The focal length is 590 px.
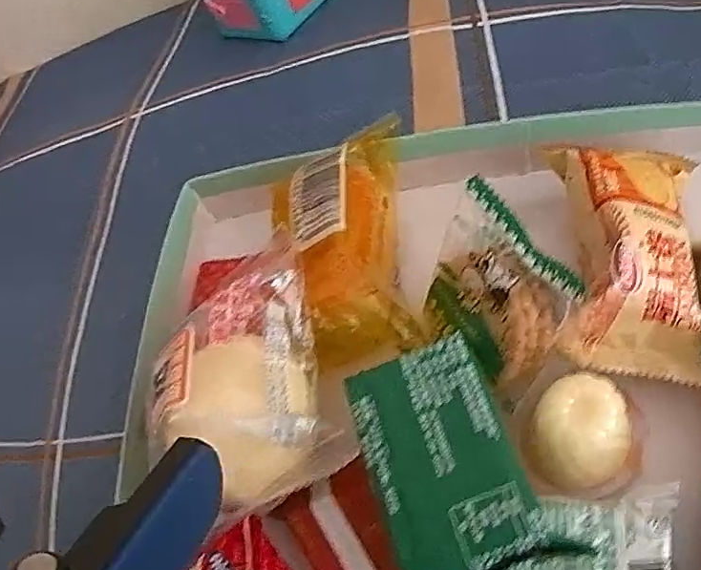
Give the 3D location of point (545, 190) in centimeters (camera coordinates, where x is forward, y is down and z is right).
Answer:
(25.3, -4.3, 8.8)

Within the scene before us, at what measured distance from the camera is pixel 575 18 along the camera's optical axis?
1.012 ft

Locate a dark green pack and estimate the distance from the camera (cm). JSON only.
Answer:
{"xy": [440, 448], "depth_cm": 15.9}

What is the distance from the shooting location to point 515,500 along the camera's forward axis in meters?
0.142

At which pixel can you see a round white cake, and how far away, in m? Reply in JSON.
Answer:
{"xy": [584, 433], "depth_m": 0.162}

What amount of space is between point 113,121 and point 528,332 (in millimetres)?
348

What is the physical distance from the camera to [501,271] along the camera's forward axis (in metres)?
0.181

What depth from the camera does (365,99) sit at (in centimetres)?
32.0

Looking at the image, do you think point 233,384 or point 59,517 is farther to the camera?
point 59,517

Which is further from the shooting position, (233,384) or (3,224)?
(3,224)

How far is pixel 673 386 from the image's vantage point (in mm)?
185

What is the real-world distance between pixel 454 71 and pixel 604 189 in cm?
14.8

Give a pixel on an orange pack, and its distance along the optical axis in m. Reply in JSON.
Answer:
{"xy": [350, 245], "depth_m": 0.211}

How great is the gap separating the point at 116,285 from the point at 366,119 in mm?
167

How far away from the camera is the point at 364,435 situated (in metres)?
0.171

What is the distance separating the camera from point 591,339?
181mm

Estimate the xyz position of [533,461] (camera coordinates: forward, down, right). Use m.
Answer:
(0.173, 0.057, 0.056)

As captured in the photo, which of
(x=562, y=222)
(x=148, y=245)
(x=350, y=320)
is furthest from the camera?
(x=148, y=245)

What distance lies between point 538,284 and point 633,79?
6.61 inches

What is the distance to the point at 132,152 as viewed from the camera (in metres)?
0.368
